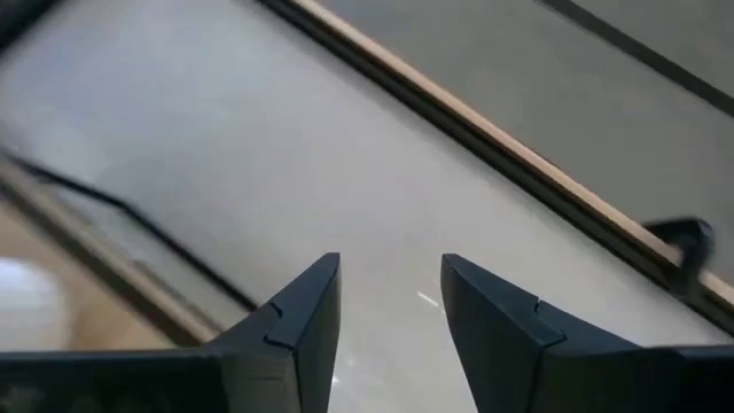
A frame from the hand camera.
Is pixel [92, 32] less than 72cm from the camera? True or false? true
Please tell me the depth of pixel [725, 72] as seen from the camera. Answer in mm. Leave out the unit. 1277
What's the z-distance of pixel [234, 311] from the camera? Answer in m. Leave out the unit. 0.36
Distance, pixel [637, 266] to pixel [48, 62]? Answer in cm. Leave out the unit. 67
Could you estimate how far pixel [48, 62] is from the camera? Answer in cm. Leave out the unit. 42
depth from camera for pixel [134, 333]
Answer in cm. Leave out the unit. 21
